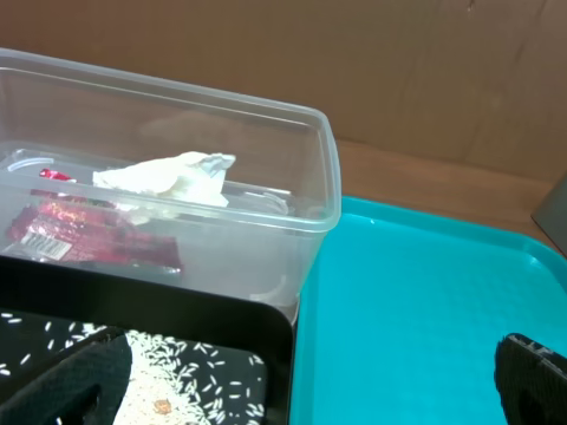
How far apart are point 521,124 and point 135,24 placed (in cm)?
59.8

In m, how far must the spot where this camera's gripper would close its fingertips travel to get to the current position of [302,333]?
0.198

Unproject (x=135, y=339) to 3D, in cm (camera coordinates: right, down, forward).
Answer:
(-9.9, 8.5, 26.5)

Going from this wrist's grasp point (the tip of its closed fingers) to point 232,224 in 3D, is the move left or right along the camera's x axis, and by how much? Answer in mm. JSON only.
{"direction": "left", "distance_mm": 38}

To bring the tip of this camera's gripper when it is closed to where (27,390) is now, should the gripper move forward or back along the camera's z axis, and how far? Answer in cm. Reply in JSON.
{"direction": "back", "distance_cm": 2.9}

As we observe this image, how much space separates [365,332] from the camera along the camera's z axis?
0.304 m

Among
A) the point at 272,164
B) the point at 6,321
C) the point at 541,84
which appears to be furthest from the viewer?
the point at 541,84

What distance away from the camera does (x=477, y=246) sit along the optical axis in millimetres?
429

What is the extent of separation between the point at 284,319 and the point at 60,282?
14.5cm

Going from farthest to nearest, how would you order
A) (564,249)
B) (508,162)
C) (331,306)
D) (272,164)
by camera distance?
(508,162), (564,249), (272,164), (331,306)

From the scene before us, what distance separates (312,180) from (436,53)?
330 millimetres

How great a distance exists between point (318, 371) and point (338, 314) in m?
0.057

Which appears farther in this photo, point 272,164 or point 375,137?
point 375,137

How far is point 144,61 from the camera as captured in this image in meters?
0.578

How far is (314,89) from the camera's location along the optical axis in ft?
1.885

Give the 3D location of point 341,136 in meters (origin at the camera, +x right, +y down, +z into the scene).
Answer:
(0.095, -0.123, 0.614)

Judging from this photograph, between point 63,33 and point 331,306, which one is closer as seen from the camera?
point 331,306

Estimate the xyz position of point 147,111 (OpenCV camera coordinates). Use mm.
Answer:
(-133, -99, 388)

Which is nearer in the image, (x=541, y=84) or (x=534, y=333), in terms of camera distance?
(x=534, y=333)

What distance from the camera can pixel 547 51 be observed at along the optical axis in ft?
1.699

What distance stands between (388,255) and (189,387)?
229 millimetres

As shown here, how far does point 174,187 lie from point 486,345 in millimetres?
294

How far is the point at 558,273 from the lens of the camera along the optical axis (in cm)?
40.5

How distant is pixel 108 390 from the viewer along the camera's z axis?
89 millimetres

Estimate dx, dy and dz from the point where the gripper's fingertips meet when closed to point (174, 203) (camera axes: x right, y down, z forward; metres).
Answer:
(-0.072, -0.039, 0.140)

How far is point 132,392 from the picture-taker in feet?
0.774

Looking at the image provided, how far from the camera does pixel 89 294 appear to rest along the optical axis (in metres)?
0.259
